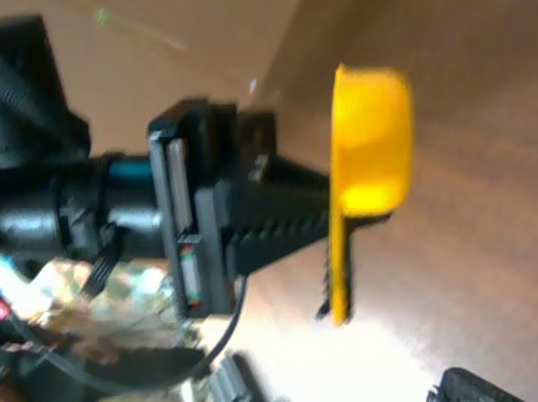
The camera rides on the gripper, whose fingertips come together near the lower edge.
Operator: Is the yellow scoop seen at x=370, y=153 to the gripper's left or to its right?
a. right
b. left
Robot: a
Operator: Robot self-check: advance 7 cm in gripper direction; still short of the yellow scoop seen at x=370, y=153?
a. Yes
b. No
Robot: a
